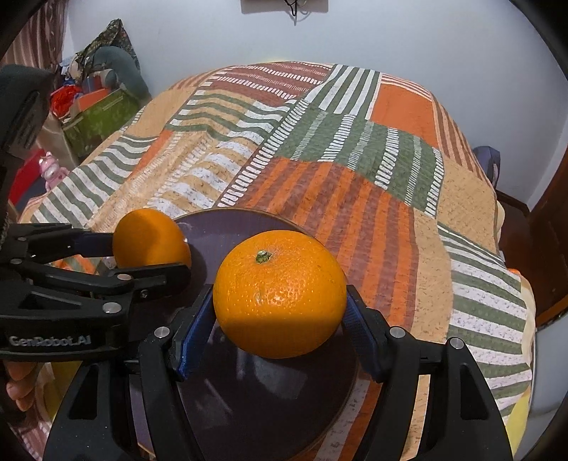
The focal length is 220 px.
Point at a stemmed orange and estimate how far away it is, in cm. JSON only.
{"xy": [280, 294], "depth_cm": 8.5}
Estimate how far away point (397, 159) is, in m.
0.22
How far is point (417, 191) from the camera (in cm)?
21.1
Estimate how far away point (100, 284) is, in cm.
6.6
